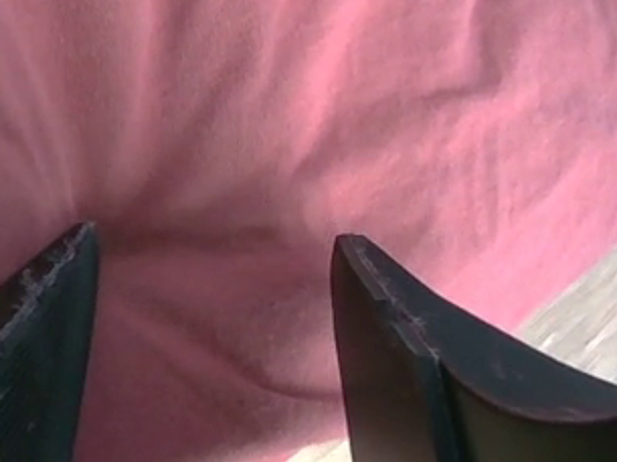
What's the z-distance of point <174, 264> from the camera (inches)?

6.1 inches.

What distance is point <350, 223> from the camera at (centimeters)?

18.9 centimeters.

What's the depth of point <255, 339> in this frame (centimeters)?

16.6 centimeters.

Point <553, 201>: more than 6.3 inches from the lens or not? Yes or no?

Yes.

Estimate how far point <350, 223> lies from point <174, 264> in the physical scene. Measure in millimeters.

50 millimeters.

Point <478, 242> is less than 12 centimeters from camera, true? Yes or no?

No.

